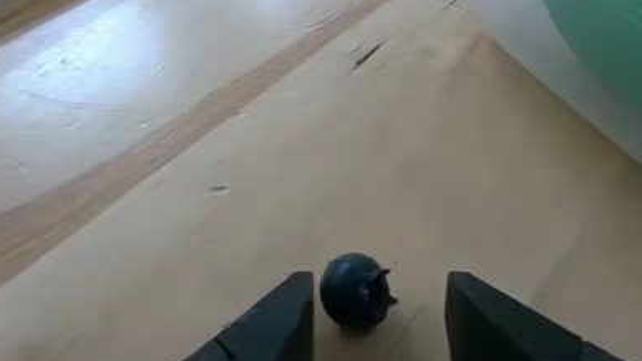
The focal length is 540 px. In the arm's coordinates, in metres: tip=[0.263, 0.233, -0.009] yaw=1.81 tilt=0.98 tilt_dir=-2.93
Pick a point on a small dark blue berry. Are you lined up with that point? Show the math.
Small dark blue berry: pixel (357, 293)
Going straight down, the gripper lands at: (388, 305)
Offset right in the image ≈ -0.006 m
Offset up in the image ≈ 0.000 m
Image right, in the arm's axes = (cos(yaw), sin(yaw)) = (cos(1.81), sin(1.81)) = (-0.237, 0.972)
Image up, in the arm's axes = (-sin(yaw), cos(yaw)) = (-0.972, -0.237)
Move = offset right · image right + offset up · image up = -0.006 · (-0.237, 0.972) + 0.000 · (-0.972, -0.237) = (0.001, -0.006) m
Target = tip + move = (0.263, 0.233) + (0.001, -0.006) = (0.264, 0.227) m
Length of the move = √(0.001² + (-0.006)²) = 0.006 m
Lined up (within 0.02 m)? 0.006 < 0.02, so yes
